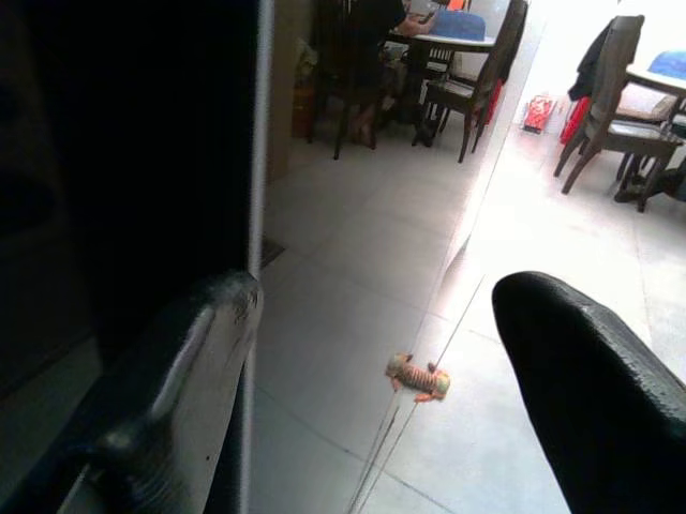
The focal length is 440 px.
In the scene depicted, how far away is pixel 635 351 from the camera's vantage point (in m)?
0.067

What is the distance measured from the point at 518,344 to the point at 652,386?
1.31 inches

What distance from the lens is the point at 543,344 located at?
0.083 m

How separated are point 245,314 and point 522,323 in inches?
2.35

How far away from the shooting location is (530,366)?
0.088 metres

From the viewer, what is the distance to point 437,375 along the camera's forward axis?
3.411 ft

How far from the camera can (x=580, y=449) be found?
72mm

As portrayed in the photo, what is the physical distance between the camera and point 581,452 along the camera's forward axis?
2.82 inches

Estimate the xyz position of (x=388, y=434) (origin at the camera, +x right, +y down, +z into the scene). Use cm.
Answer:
(9.4, 39.1, 93.3)

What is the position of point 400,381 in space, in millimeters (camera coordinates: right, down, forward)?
(129, 301, 1010)

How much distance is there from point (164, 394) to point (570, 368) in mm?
66

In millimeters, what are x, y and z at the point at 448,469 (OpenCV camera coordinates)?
(217, 454, 904)

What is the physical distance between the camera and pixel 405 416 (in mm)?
973

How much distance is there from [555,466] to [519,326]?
2.7cm

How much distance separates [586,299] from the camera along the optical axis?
83mm

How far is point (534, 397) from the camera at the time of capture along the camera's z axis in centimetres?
8.7

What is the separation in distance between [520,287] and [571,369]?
0.025 metres
